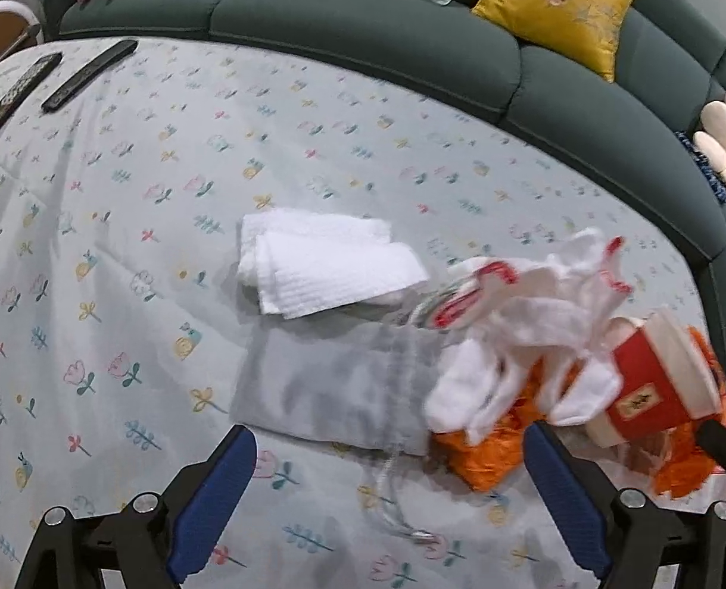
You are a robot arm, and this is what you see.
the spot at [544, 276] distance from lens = 0.153 m
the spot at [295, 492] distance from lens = 0.157 m
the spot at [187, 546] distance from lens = 0.061 m
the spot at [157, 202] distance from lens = 0.223 m
